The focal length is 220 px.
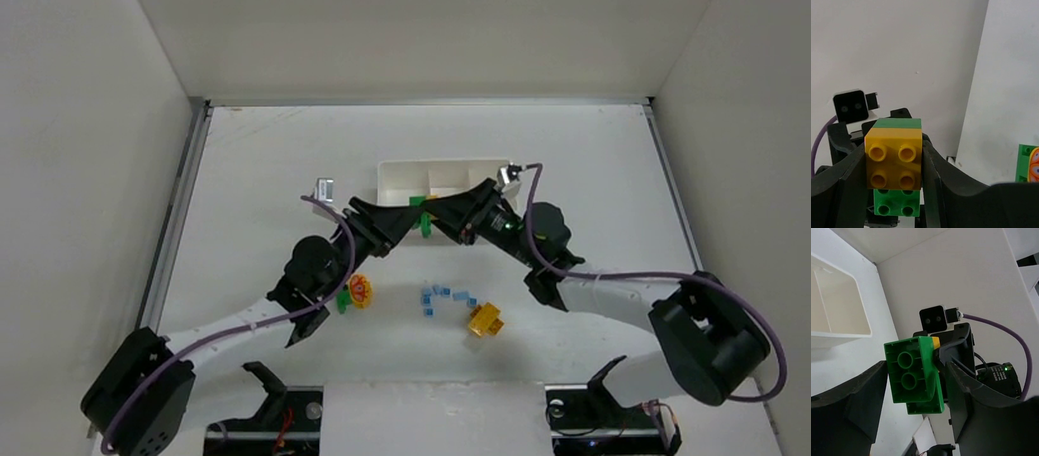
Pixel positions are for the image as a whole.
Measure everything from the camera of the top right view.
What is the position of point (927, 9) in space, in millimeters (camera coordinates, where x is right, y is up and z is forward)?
(9, 323, 685)

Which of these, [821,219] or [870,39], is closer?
[821,219]

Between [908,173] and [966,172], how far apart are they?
0.545 meters

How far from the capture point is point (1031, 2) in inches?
17.16

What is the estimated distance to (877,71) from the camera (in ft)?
2.297

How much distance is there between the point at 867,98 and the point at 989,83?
364 mm

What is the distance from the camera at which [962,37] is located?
0.718 metres

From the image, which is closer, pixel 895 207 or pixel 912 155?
pixel 912 155

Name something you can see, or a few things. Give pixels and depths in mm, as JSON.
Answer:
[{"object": "yellow brick", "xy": [894, 158], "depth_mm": 122}]

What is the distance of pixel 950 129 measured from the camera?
2.559 feet

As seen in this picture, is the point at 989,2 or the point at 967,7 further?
the point at 967,7

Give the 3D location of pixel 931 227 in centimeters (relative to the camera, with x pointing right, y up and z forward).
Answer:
(0.3, -4.6, 8.9)

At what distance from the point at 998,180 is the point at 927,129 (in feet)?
1.133

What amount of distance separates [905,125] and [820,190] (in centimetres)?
8.4

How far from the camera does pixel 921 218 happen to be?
46.0 cm

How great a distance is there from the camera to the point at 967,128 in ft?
2.238

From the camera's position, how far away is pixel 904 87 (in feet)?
2.375

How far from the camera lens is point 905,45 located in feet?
2.288
